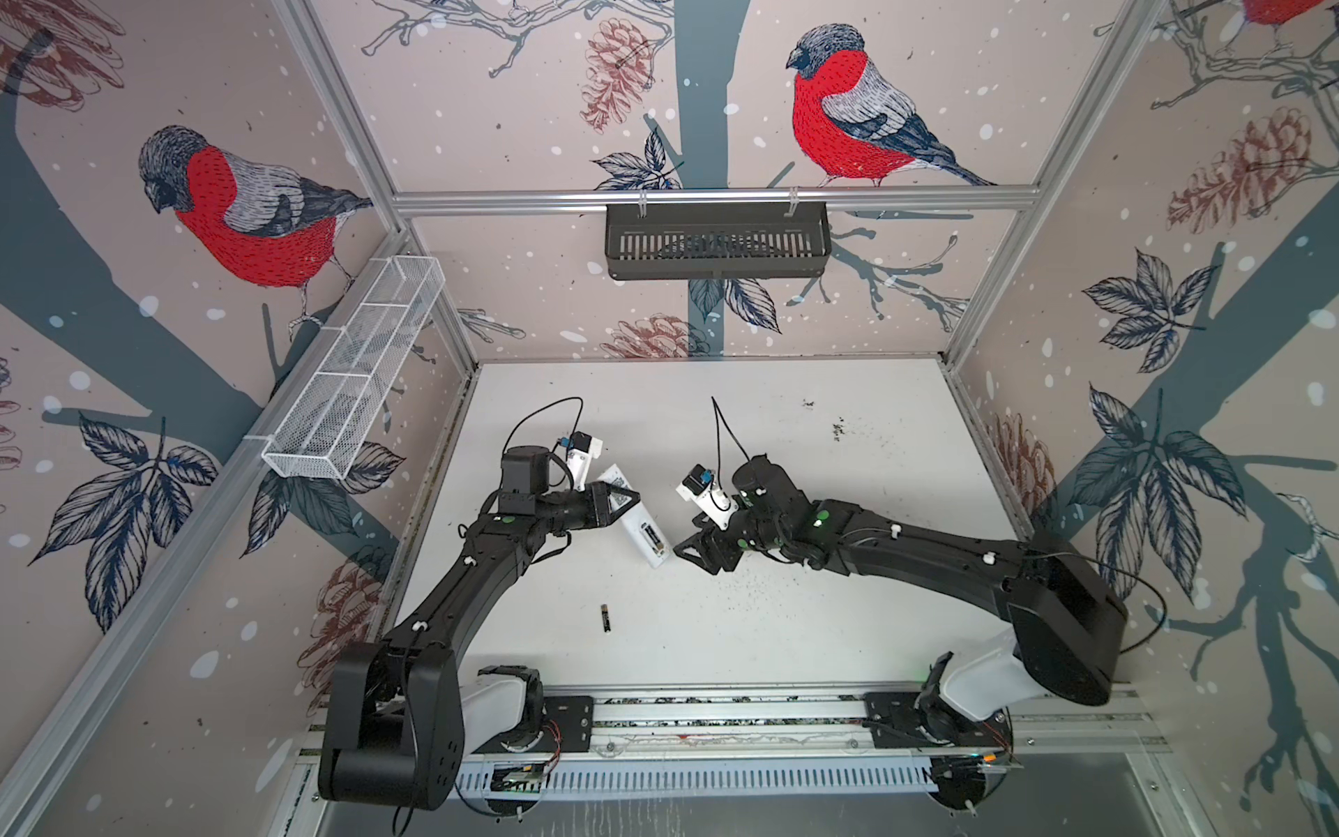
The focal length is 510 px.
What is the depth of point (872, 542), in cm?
56.1
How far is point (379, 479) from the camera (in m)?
0.949
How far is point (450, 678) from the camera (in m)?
0.430
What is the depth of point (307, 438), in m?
0.714
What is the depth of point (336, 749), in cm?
41.2
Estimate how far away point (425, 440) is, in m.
1.166
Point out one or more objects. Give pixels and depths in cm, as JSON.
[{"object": "slotted cable duct", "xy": [560, 779], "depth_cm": 71.1}, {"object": "aluminium front rail", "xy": [697, 723], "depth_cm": 76.1}, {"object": "white wire mesh basket", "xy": [323, 436], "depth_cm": 72.0}]
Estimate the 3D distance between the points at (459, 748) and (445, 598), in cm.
13.0
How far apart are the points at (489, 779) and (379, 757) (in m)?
0.391
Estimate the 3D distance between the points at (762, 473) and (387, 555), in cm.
76.1
